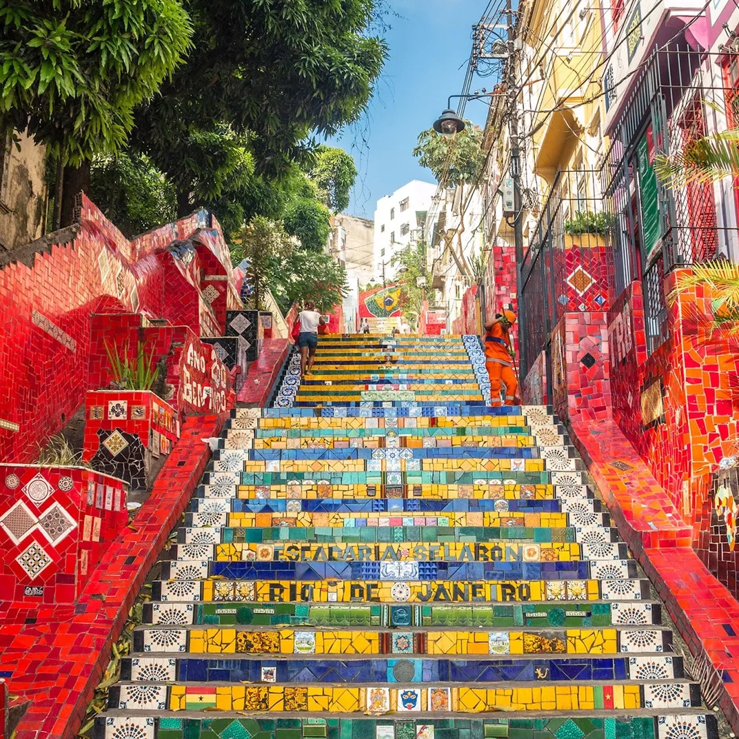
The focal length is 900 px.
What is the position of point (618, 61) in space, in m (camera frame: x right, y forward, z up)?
(3.34, 12.09, 4.14)

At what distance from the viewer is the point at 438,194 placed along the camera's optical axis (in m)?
33.9

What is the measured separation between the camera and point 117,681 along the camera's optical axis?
5.47m

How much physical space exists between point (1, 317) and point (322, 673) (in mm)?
4602

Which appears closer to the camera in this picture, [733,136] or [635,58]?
[733,136]

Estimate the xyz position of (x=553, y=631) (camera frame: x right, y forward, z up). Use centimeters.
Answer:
(116, 570, -165)

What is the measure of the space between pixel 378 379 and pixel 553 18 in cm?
1079

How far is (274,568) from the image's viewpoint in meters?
6.51

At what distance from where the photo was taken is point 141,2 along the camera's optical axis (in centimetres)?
774

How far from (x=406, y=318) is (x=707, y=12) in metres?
31.5

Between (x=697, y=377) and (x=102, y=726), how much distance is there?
15.7 feet

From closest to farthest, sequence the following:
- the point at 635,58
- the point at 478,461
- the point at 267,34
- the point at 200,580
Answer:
the point at 200,580 < the point at 478,461 < the point at 635,58 < the point at 267,34

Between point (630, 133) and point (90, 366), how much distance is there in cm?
624

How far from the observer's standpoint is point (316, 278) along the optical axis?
69.1ft

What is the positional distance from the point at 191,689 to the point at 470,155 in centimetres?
2838

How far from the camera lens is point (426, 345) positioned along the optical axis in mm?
16035

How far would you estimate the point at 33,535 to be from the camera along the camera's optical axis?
6009mm

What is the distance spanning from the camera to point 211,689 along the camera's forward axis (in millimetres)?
5350

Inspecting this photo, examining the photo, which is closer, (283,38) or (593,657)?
(593,657)

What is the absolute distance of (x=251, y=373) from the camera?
43.6 ft

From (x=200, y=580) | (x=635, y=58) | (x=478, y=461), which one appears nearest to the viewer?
(x=200, y=580)

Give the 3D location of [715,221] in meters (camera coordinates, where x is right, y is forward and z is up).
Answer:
(3.80, 9.88, 1.62)

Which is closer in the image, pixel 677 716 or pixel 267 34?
pixel 677 716
